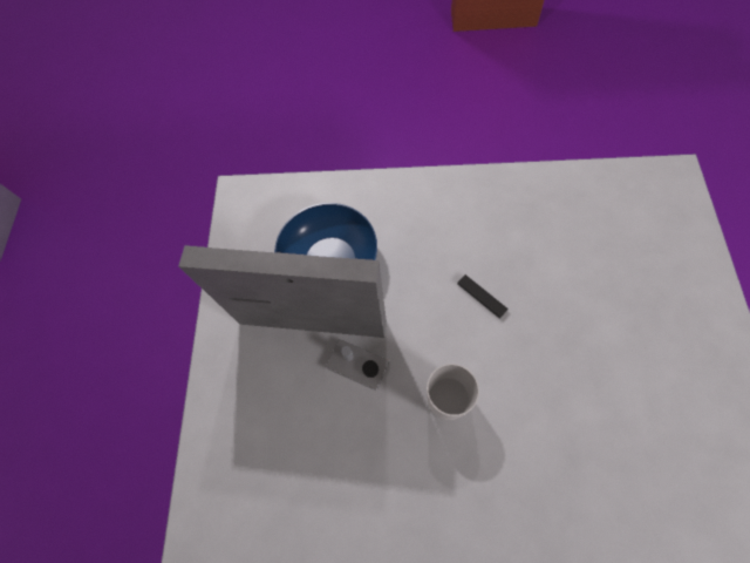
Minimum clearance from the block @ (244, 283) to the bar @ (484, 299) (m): 0.109
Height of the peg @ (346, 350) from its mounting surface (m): 0.028
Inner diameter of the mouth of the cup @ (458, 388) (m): 0.055
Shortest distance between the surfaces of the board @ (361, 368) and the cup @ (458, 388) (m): 0.059
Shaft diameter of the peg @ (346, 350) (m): 0.012
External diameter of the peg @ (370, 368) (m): 0.020
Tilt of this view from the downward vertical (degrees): 23
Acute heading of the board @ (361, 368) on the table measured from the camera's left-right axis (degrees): 24
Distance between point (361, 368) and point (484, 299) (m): 0.185
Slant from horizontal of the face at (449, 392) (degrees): 0
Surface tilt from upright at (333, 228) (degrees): 57
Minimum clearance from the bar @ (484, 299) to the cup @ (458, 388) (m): 0.100
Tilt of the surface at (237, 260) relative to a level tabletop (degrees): 0
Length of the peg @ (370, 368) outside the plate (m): 0.010
